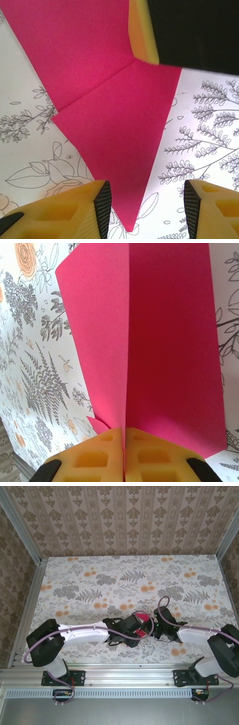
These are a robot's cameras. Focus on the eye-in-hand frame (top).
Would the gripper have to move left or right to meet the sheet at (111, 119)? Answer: Left.
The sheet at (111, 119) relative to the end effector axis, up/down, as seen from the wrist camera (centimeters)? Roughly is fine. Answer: 1 cm up.
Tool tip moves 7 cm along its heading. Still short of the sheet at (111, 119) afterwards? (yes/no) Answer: No.
